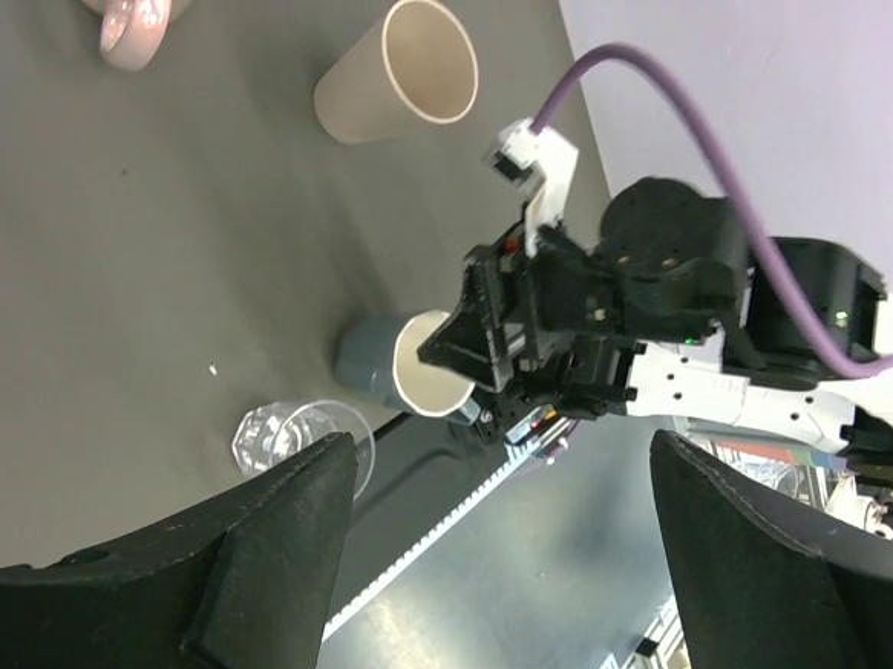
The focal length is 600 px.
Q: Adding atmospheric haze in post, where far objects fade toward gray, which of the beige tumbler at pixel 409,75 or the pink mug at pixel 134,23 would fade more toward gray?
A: the beige tumbler
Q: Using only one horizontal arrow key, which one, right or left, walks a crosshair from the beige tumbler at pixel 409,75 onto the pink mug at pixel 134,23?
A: left
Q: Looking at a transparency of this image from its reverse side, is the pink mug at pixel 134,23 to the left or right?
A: right
